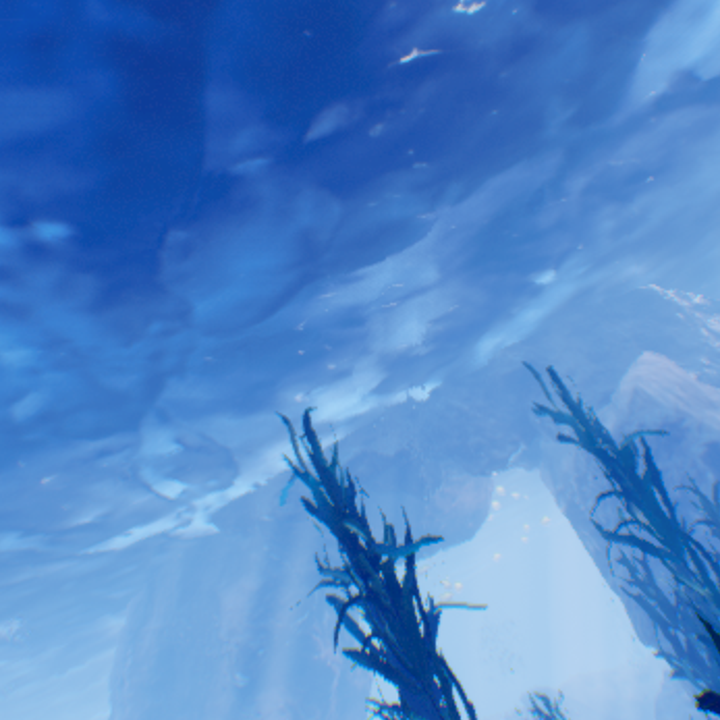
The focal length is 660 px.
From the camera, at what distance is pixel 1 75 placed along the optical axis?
21.4 ft

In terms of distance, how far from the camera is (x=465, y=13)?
312 inches

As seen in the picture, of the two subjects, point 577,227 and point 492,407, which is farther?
point 492,407

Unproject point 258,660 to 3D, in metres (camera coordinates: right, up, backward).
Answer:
(-3.02, -8.90, -21.40)

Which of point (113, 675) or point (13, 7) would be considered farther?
point (113, 675)

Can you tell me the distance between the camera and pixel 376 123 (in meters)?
9.06

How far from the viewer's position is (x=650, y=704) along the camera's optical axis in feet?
96.6

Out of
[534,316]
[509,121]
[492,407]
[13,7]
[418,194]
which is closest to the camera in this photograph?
[13,7]

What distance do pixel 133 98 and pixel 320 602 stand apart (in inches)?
799

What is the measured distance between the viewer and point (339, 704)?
25.0 meters

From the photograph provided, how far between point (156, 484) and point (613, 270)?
42.8 ft

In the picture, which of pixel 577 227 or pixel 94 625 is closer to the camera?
pixel 577 227

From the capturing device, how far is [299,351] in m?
14.3

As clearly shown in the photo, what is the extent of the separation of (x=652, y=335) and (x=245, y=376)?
11397 mm

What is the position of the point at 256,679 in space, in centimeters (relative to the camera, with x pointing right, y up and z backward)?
(-313, -961, -2182)

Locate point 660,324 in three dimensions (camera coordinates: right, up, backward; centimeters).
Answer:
(849, 108, -1839)

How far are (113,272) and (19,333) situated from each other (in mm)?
1779

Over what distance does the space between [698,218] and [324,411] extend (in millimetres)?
10839

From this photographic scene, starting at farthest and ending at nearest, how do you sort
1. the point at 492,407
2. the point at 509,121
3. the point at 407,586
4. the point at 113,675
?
the point at 113,675
the point at 492,407
the point at 509,121
the point at 407,586

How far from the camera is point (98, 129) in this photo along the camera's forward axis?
24.6 feet

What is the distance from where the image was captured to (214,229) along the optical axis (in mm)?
9778

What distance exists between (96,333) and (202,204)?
3189 millimetres

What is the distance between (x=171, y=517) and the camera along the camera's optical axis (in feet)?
66.5
